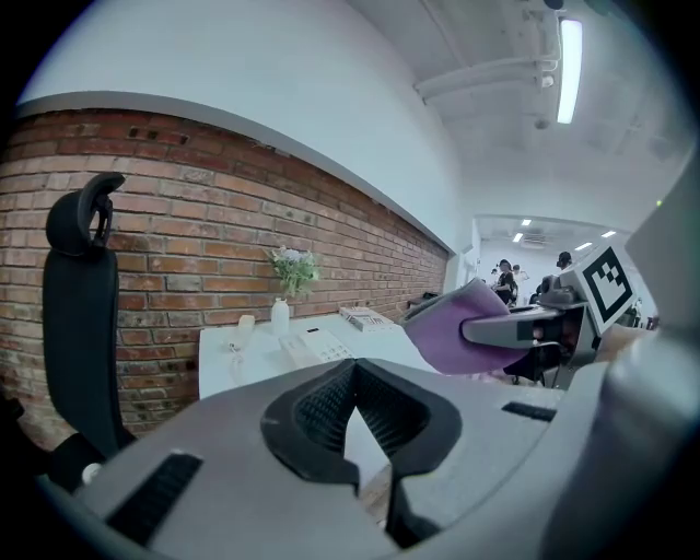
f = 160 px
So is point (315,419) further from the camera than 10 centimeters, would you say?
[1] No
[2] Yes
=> 1
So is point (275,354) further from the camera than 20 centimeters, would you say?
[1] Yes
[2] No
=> 1
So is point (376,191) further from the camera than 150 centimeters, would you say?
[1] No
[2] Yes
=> 1
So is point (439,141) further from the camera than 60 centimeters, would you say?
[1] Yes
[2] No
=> 1
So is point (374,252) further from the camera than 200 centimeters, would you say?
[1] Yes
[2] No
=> 2
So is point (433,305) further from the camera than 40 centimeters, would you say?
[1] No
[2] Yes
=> 1
